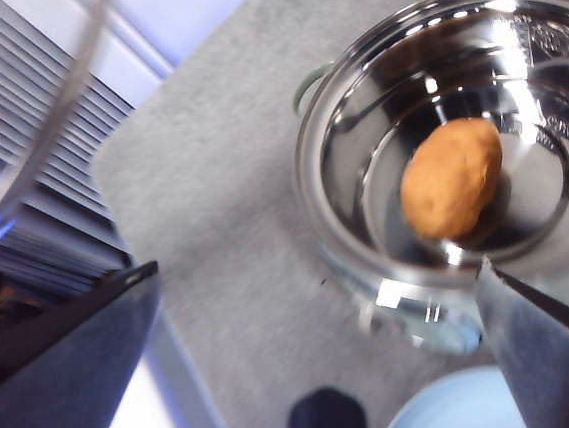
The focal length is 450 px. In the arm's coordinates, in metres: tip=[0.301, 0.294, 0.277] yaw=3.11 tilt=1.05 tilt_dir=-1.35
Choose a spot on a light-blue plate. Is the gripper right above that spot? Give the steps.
Light-blue plate: pixel (468, 398)
Spot straight below the gripper: (455, 414)
Offset right in the picture ≈ 0.012 m
Offset up in the picture ≈ 0.009 m
Picture right, in the arm's axes = (cos(yaw), sin(yaw)) = (cos(3.11), sin(3.11)) = (-1.000, 0.032)
Picture up, in the arm's axes = (-sin(yaw), cos(yaw)) = (-0.032, -1.000)
Move = offset right * picture right + offset up * picture up = 0.012 * (-1.000, 0.032) + 0.009 * (-0.032, -1.000) = (-0.012, -0.009) m
Goal = tip + move = (0.301, 0.294) + (-0.012, -0.009) = (0.289, 0.285) m
Length of the move = sqrt((-0.012)^2 + (-0.009)^2) = 0.015 m
Lined up (within 0.02 m)? 0.015 < 0.02, so yes
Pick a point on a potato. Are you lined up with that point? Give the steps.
Potato: pixel (450, 177)
Spot straight below the gripper: (455, 414)
Offset right in the picture ≈ 0.034 m
Offset up in the picture ≈ 0.130 m
Picture right, in the arm's axes = (cos(yaw), sin(yaw)) = (cos(3.11), sin(3.11)) = (-1.000, 0.032)
Picture up, in the arm's axes = (-sin(yaw), cos(yaw)) = (-0.032, -1.000)
Move = offset right * picture right + offset up * picture up = 0.034 * (-1.000, 0.032) + 0.130 * (-0.032, -1.000) = (-0.038, -0.129) m
Goal = tip + move = (0.301, 0.294) + (-0.038, -0.129) = (0.263, 0.165) m
Length of the move = sqrt((-0.038)^2 + (-0.129)^2) = 0.134 m
Lined up (within 0.02 m)? 0.134 >= 0.02, so no
